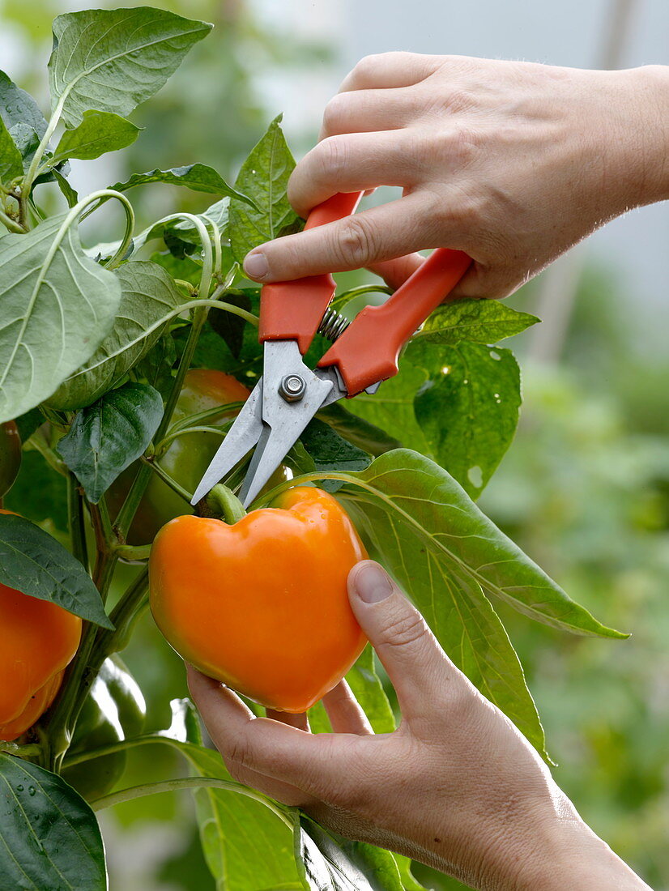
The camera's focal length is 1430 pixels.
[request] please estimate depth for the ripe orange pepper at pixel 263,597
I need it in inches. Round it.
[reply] about 22 inches
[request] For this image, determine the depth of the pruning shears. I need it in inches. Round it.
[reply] about 24 inches
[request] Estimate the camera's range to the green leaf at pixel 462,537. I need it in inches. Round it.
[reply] about 22 inches
